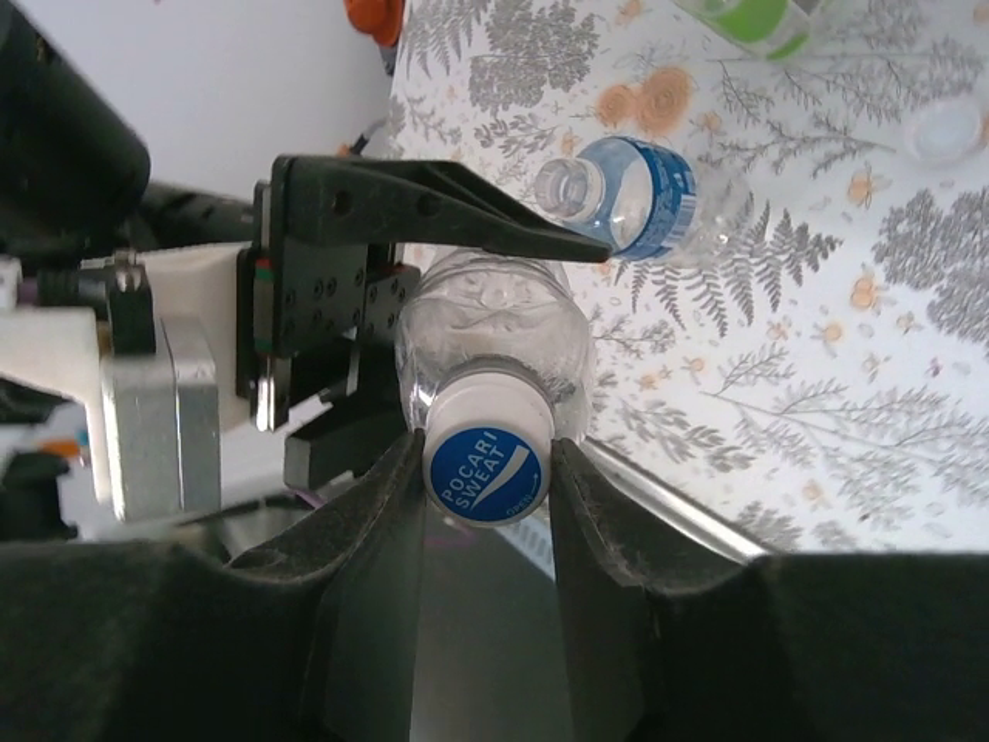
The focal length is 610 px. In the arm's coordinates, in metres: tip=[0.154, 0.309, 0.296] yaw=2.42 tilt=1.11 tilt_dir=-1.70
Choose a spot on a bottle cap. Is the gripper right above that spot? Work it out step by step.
Bottle cap: pixel (489, 424)
Going straight down, the gripper lands at: (876, 395)
Gap right in the image ~ 0.015 m (measured parallel to the ground, though from here the point appears left of the landing spot)
Gap up in the image ~ 0.008 m (measured parallel to the ground, though from here the point appears below the landing spot)
Image right, in the arm's axes = (cos(yaw), sin(yaw)) = (cos(2.42), sin(2.42)) = (-0.751, 0.661)
Image up, in the arm's axes = (-sin(yaw), cos(yaw)) = (-0.661, -0.751)
Move = gap right * image right + gap up * image up = 0.015 * (-0.751, 0.661) + 0.008 * (-0.661, -0.751) = (-0.017, 0.004) m
Target = tip + move = (0.154, 0.309) + (-0.017, 0.004) = (0.137, 0.313) m
Distance to move = sqrt((-0.017)**2 + 0.004**2) = 0.017 m
Lined up (within 0.02 m)? 0.017 < 0.02, so yes
